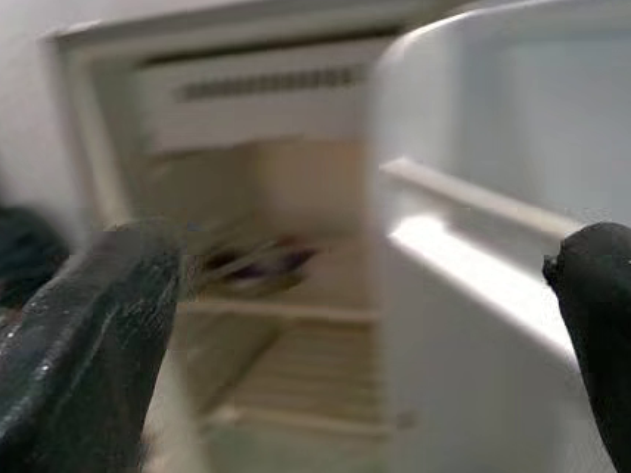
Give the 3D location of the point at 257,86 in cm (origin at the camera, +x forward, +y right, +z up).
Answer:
(65.4, -6.5, 16.8)

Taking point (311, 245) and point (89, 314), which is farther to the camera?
point (311, 245)

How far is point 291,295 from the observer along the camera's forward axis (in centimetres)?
78.3

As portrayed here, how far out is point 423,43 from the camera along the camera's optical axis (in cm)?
38.2

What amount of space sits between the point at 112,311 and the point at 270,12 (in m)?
0.538

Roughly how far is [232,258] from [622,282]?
2.610 feet

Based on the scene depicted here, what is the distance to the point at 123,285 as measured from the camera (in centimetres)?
7.5

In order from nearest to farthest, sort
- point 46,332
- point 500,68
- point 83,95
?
point 46,332, point 500,68, point 83,95

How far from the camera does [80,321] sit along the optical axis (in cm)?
6.6

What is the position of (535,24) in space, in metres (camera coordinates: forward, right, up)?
(0.329, 0.125, 0.121)

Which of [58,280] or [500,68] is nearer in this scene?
[58,280]

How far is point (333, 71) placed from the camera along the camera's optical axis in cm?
61.2

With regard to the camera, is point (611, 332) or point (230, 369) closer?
point (611, 332)

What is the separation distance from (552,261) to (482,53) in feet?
1.007

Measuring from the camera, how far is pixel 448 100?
391 millimetres

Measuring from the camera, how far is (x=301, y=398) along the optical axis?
831mm

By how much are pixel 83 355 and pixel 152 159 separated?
2.425 feet

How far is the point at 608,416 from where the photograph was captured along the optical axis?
0.084 meters

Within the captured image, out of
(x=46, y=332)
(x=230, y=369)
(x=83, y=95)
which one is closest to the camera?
(x=46, y=332)

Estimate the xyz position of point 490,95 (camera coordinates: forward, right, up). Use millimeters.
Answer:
(375, 113, 92)

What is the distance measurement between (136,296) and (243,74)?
612 mm

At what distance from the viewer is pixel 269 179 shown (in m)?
0.970

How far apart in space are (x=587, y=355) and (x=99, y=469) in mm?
70
